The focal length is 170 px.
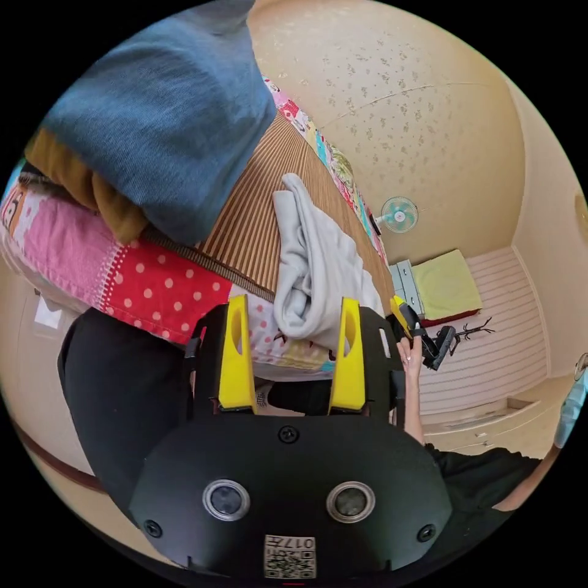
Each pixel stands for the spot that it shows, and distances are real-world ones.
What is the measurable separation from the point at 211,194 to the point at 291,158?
0.488 metres

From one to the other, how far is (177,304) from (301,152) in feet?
2.318

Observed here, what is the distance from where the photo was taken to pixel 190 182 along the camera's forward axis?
87 millimetres

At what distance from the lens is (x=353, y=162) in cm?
132.3

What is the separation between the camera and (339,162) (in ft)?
3.651

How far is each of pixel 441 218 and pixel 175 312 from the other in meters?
2.766

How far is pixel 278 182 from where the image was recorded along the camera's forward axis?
33.4cm

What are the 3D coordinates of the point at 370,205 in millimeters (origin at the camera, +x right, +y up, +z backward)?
(866, 1103, -1744)

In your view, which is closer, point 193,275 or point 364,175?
point 193,275

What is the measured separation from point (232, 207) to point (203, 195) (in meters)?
0.124

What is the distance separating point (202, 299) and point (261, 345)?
10.4 centimetres

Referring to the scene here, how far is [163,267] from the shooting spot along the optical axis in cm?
13.7

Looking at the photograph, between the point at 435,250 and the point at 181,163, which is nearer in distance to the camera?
the point at 181,163

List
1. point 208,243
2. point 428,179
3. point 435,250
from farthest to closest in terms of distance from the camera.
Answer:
point 435,250 → point 428,179 → point 208,243

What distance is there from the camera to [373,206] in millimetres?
1742

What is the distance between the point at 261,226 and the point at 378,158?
1.816m

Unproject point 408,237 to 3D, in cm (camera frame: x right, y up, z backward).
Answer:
(157.1, 87.8, -205.2)

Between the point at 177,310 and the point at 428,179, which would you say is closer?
the point at 177,310

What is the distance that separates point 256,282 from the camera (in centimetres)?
22.1

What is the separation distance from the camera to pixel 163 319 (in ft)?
0.465

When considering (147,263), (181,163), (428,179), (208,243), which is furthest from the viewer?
(428,179)

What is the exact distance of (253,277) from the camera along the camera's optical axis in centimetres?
21.9

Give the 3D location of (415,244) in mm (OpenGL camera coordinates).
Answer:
(1764, 816, -2139)
